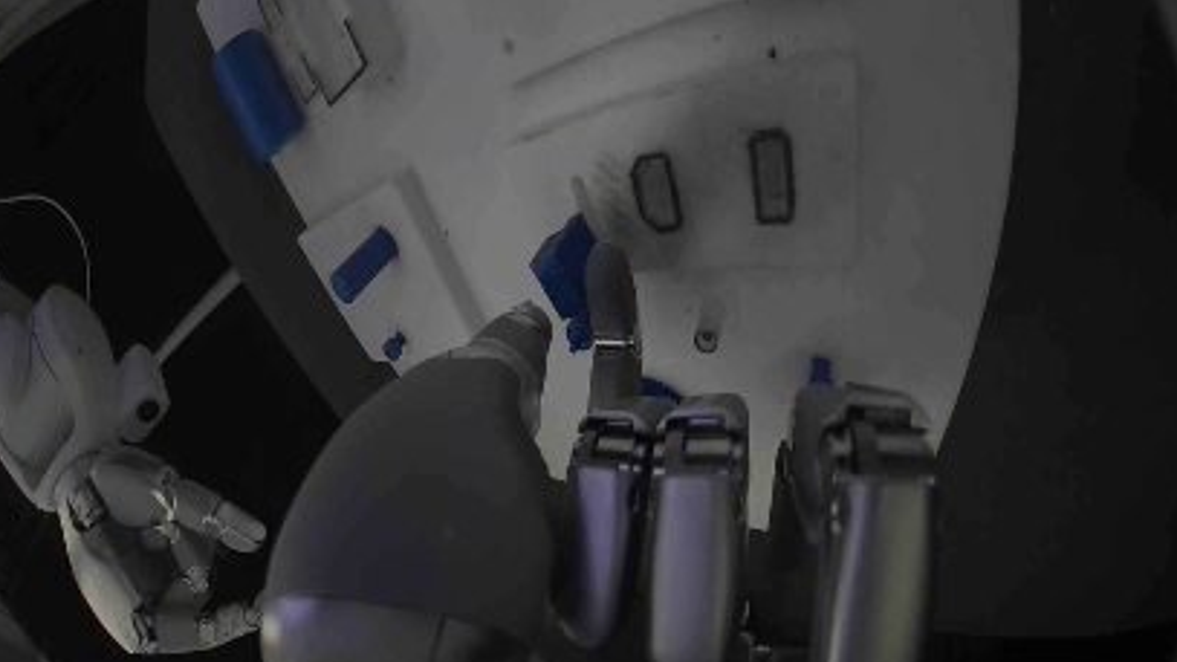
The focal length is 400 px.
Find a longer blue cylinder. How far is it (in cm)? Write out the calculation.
Position in the image: (380, 250)
Opposite edges: (337, 293), (393, 234)
Size in pixels = √((393 - 337)² + (293 - 234)²) = 81 px
Physical size ≈ 3.9 cm
Depth = focal length · physical size / size in pixels = 400 · 3.9 / 81 = 19.3 cm
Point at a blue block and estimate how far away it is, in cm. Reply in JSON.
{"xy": [250, 82], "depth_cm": 16.1}
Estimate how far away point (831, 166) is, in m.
0.088
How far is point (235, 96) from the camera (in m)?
0.160
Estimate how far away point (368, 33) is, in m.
0.125
